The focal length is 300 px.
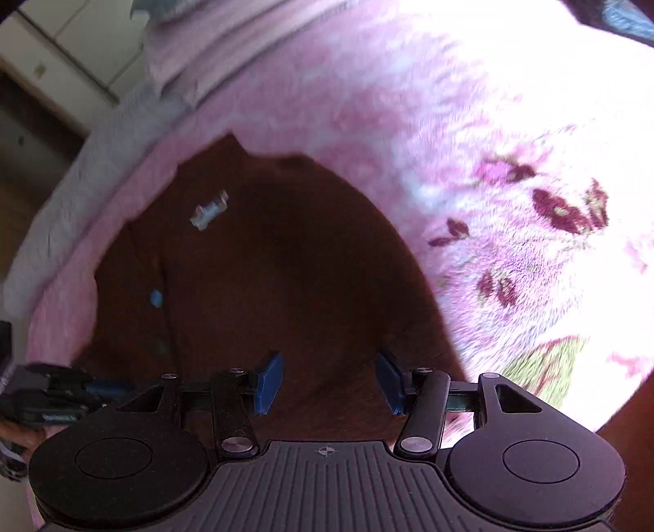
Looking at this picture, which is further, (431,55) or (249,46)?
(249,46)

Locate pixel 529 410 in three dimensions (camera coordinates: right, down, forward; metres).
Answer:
(0.058, 0.036, 0.064)

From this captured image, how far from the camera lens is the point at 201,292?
282 millimetres

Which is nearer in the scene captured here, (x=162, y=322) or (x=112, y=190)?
(x=162, y=322)

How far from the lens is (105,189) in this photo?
0.649 metres

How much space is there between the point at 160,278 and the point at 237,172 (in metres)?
0.163

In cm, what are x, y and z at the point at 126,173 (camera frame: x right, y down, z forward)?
(-53.7, -29.8, 65.9)

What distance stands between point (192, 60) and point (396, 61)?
1.636ft

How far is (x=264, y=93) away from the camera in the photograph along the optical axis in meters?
0.519

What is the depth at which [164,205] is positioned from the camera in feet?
1.387

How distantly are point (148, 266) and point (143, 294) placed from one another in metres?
0.044

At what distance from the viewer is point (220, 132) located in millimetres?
524

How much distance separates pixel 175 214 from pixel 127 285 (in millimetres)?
124

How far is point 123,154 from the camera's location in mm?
636

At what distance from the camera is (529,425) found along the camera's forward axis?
54 mm

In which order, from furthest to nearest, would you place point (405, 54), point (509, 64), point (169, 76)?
point (169, 76)
point (405, 54)
point (509, 64)

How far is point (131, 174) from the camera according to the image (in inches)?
26.25
